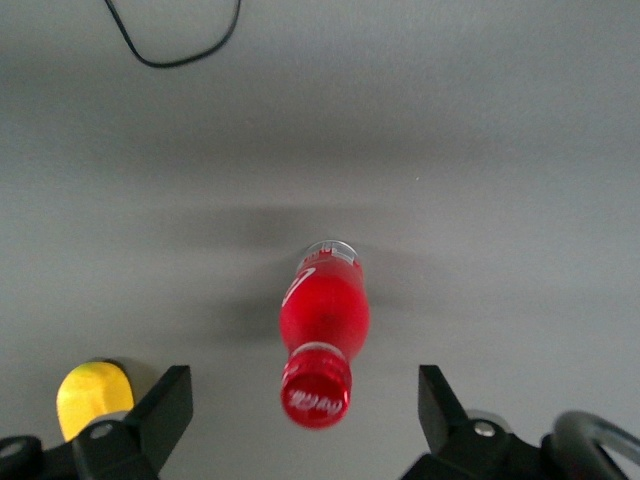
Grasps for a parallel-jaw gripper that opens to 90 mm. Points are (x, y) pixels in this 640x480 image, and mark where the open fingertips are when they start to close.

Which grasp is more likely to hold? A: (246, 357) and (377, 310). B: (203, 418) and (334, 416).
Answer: A

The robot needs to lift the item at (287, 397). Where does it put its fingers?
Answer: [[265, 354], [372, 364]]

